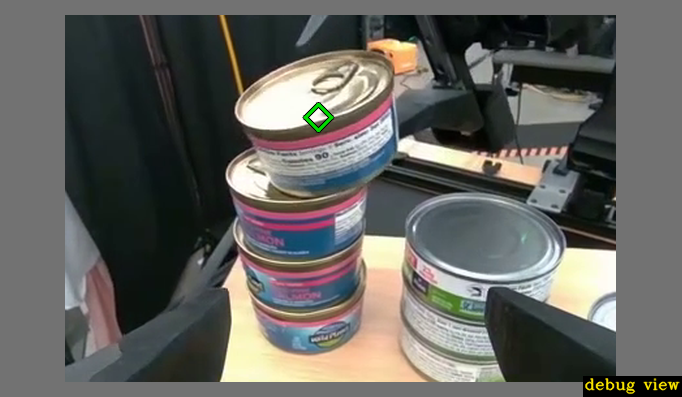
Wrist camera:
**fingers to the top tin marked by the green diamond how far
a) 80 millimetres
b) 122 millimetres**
b) 122 millimetres

